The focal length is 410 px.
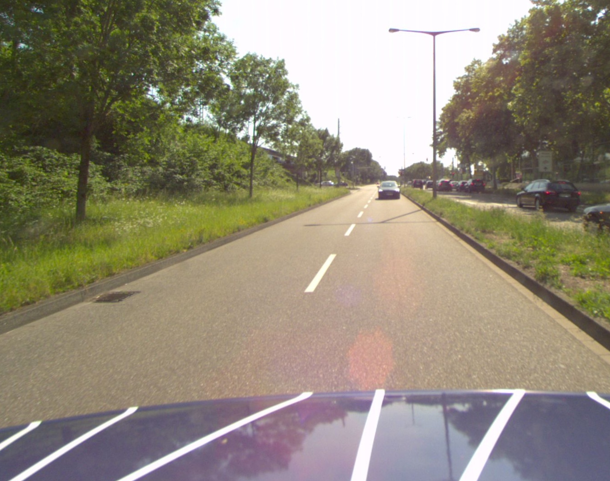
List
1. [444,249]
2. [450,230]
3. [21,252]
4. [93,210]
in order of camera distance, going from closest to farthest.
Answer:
[444,249]
[21,252]
[450,230]
[93,210]

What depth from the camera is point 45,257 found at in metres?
8.33

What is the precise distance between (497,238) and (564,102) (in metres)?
24.7

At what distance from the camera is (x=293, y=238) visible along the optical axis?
1265 centimetres

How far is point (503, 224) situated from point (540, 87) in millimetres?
17938

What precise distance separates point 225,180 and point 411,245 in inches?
842

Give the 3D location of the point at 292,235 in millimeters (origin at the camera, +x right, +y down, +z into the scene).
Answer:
(-274, -189, 13365)

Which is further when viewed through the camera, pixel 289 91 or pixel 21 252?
pixel 289 91

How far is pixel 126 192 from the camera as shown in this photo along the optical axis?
1923 centimetres

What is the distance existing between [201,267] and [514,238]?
674 cm

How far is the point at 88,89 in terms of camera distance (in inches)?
418

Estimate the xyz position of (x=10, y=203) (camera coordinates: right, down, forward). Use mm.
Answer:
(-8120, -1185, 13435)

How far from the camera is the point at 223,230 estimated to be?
12.3 m

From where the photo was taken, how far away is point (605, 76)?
18.1 metres

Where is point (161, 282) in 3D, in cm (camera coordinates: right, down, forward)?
(-239, 68, 798)

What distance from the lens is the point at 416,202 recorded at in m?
24.5

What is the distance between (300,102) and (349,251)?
19.6 metres

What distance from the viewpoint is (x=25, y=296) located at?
20.1 ft

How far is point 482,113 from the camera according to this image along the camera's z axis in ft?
124

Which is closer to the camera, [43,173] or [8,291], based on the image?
[8,291]

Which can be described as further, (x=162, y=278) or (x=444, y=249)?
(x=444, y=249)

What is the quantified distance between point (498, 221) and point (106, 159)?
18596mm

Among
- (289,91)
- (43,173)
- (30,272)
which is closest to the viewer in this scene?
(30,272)
